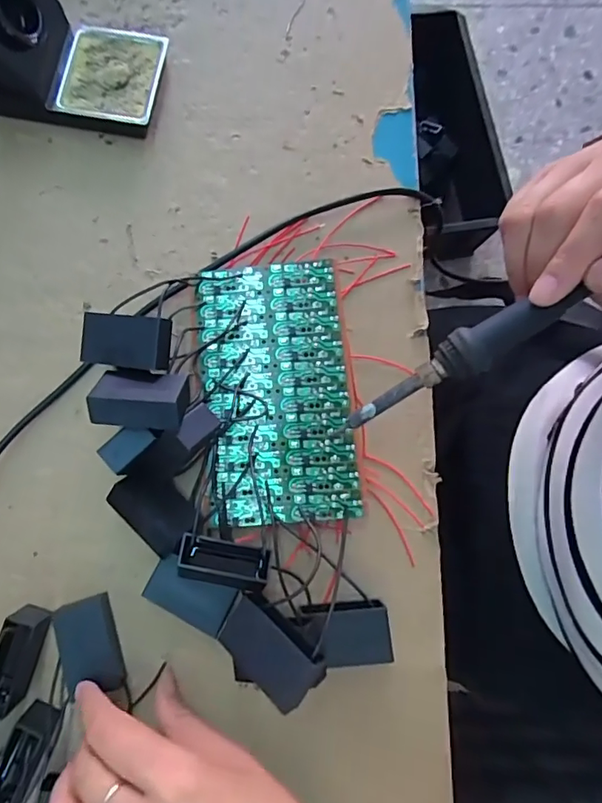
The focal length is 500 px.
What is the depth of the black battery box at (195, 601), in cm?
28.9
